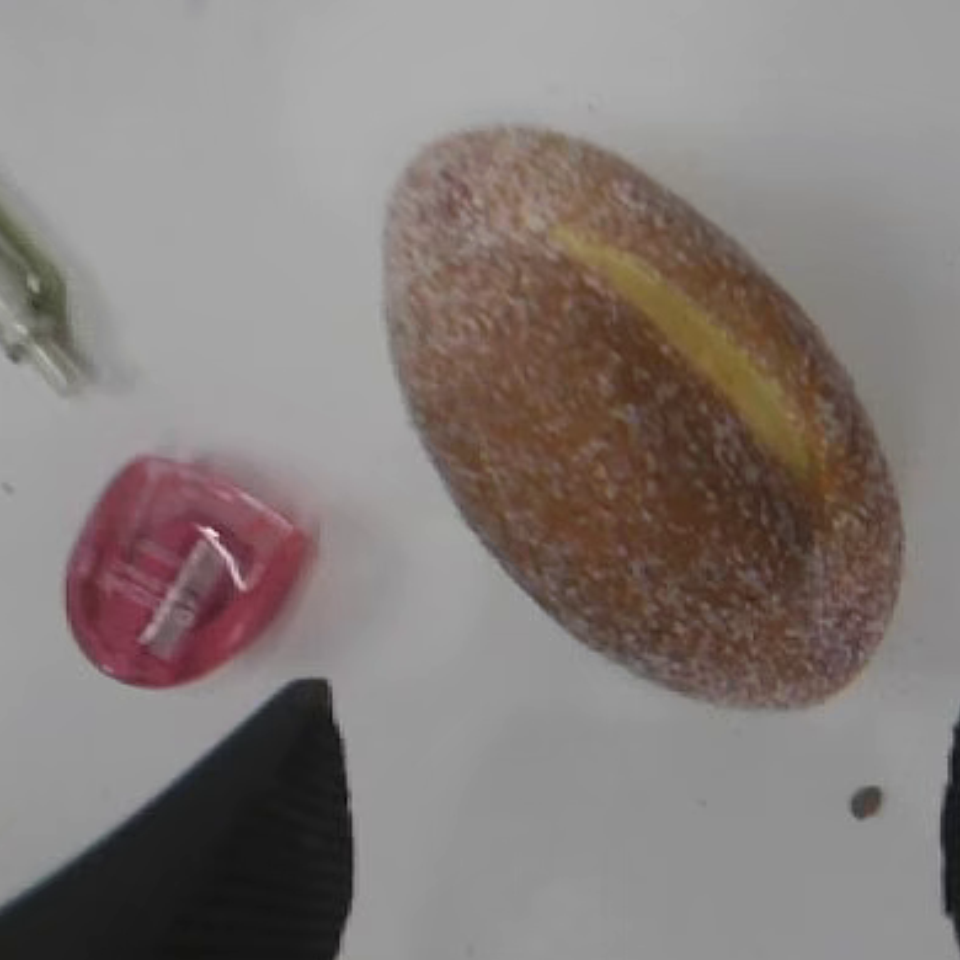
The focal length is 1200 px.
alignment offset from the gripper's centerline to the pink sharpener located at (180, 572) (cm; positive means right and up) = (-8, -4)
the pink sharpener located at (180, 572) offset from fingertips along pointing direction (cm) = 10
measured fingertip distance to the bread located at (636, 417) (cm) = 6
